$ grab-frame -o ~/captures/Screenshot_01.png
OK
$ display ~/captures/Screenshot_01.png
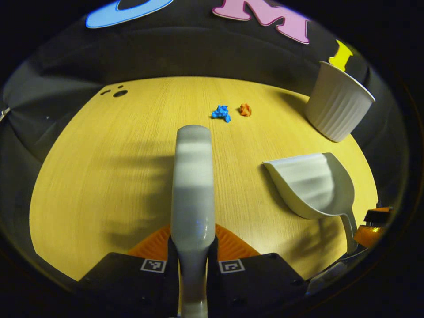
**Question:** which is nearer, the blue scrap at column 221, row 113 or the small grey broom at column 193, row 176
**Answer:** the small grey broom

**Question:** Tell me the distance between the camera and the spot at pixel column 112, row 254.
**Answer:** approximately 55 millimetres

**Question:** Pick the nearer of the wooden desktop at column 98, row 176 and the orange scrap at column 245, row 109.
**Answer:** the wooden desktop

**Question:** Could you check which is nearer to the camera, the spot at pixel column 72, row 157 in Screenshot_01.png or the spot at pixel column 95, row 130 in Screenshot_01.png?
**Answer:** the spot at pixel column 72, row 157 in Screenshot_01.png

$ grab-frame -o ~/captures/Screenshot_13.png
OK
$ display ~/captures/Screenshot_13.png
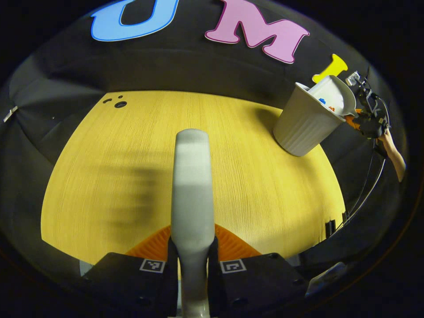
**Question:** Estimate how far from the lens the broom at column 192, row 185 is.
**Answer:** approximately 121 millimetres

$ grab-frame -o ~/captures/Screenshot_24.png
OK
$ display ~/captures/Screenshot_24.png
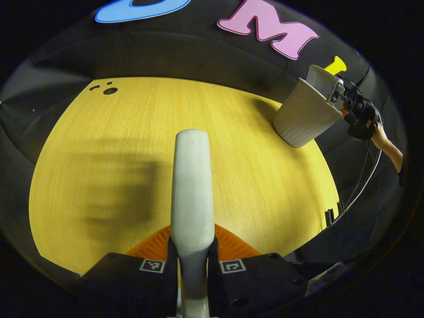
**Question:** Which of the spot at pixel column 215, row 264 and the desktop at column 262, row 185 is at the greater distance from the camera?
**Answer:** the desktop at column 262, row 185

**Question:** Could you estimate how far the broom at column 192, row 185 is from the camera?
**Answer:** approximately 116 millimetres

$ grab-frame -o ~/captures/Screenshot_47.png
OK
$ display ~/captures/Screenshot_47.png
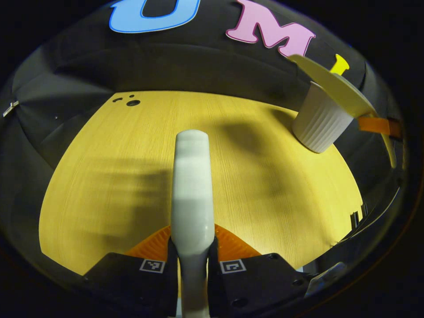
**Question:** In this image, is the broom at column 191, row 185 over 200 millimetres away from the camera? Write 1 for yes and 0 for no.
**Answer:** 0

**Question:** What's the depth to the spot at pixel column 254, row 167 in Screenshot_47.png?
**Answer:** approximately 329 millimetres

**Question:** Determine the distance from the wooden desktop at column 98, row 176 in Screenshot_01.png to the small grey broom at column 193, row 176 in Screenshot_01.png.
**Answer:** approximately 187 millimetres

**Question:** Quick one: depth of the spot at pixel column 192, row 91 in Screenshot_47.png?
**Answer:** approximately 561 millimetres

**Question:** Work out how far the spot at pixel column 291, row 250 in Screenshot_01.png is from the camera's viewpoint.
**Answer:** approximately 151 millimetres

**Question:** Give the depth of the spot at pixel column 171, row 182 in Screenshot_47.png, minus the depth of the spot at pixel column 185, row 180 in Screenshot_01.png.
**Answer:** 138 millimetres

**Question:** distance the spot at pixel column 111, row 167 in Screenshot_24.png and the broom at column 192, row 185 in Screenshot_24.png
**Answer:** approximately 224 millimetres

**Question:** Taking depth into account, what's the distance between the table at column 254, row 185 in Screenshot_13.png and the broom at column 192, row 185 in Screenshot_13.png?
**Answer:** approximately 287 millimetres

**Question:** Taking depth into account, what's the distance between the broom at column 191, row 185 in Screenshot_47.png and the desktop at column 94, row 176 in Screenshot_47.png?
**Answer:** approximately 257 millimetres

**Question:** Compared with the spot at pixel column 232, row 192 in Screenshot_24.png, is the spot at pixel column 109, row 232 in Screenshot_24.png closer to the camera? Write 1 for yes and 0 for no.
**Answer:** 1

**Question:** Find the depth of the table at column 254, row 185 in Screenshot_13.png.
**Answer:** approximately 369 millimetres

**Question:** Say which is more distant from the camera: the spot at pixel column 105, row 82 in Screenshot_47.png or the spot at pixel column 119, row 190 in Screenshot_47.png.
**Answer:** the spot at pixel column 105, row 82 in Screenshot_47.png

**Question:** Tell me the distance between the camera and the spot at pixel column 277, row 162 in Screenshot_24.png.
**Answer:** approximately 415 millimetres

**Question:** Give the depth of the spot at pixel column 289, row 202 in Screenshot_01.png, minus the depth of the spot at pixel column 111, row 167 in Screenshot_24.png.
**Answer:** -47 millimetres

